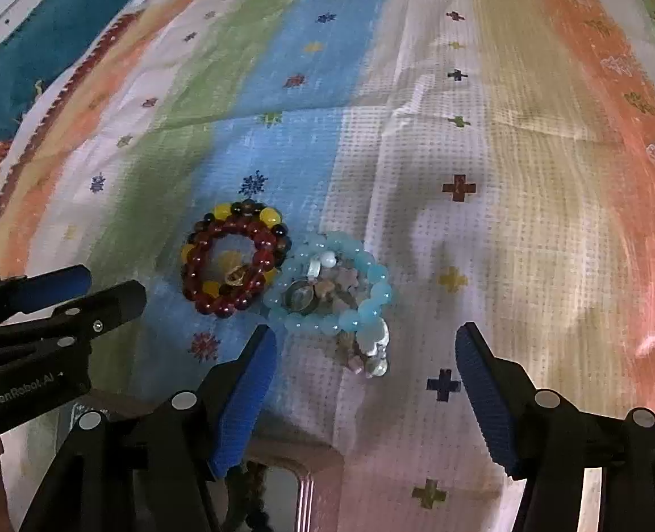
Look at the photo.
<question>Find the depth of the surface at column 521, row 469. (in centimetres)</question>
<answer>6.1 centimetres</answer>
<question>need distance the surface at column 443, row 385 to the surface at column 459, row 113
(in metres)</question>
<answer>0.184 metres</answer>
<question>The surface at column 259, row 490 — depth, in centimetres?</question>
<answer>16.0 centimetres</answer>
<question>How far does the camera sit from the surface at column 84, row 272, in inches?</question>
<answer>7.0 inches</answer>
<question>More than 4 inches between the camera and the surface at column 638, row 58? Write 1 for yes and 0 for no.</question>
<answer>1</answer>
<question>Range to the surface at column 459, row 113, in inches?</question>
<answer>8.7 inches</answer>
